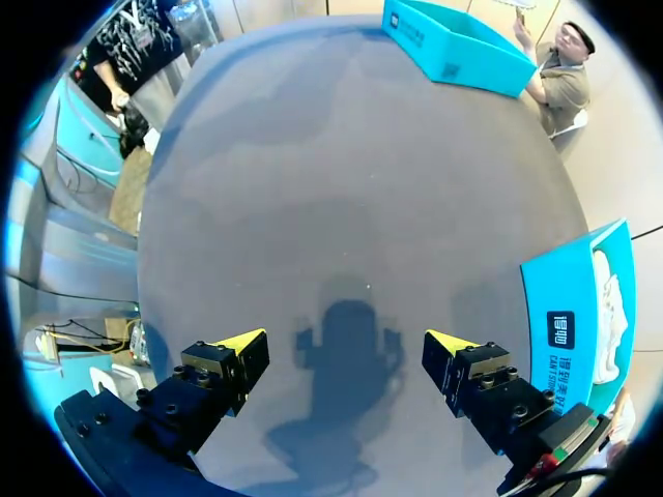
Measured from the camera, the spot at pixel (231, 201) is 28.3cm away.
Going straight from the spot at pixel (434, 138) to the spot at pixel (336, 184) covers 18.7cm.
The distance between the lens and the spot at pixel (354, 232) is 27.2cm.
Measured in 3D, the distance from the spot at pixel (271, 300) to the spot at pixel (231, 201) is 15.8cm.
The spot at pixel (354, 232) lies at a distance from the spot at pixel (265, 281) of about 12.9cm.
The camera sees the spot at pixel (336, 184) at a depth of 28.5cm.
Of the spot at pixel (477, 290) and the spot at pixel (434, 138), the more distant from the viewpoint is the spot at pixel (434, 138).
